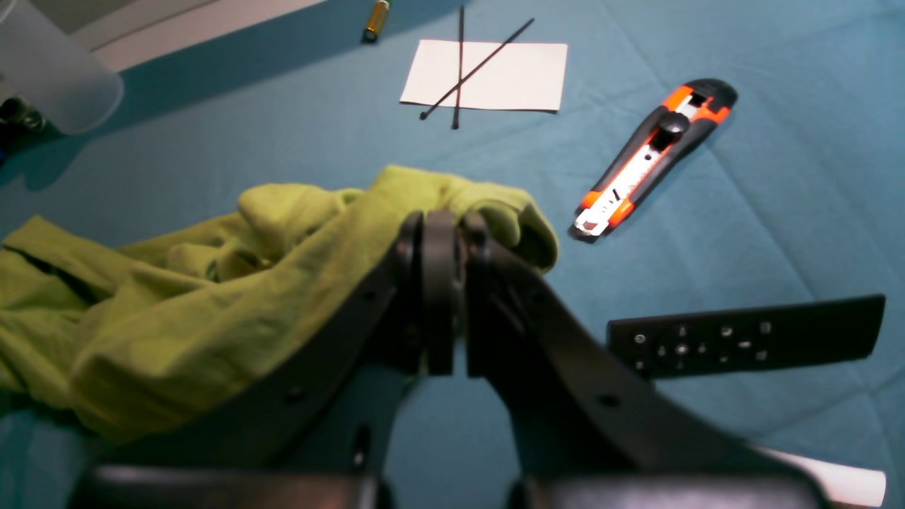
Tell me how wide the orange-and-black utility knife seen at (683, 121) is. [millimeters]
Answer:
Something like 37 mm.
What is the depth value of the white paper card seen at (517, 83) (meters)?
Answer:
Depth: 0.341 m.
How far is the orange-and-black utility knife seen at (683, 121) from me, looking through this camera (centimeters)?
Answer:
Its depth is about 28.1 cm.
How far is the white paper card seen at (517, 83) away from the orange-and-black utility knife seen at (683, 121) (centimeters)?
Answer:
It's about 13.7 cm.
